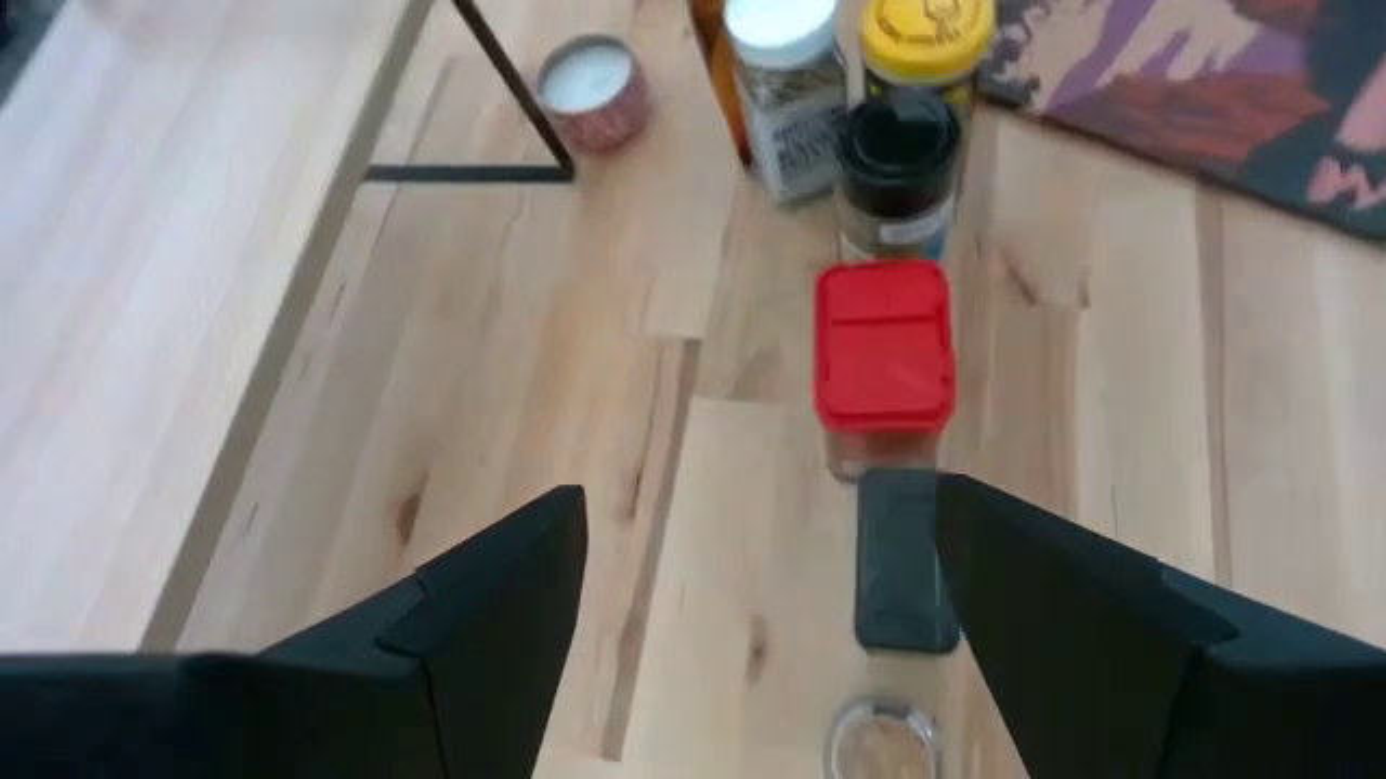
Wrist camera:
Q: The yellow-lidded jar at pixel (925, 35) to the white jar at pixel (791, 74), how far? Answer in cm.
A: 5.5
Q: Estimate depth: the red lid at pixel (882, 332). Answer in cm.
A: 24.8
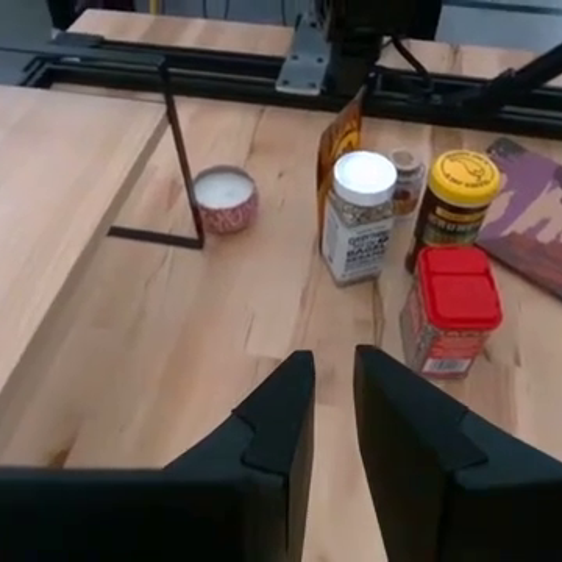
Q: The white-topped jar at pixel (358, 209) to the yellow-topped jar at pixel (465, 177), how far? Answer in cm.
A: 7.8
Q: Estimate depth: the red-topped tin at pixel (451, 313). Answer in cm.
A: 31.7
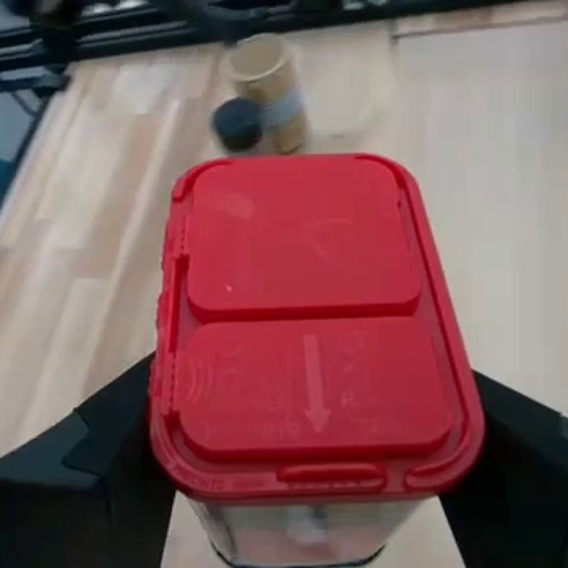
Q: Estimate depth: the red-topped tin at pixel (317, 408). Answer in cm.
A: 7.3
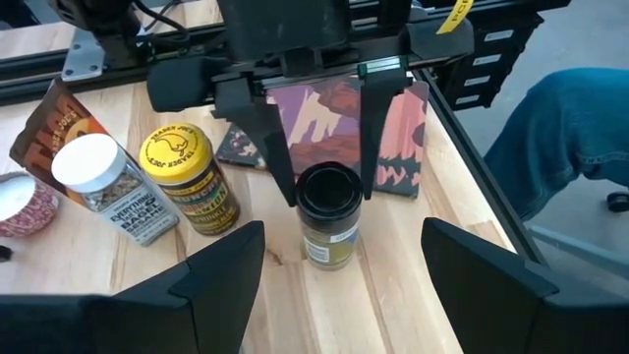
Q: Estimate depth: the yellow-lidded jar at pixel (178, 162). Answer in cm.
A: 22.0
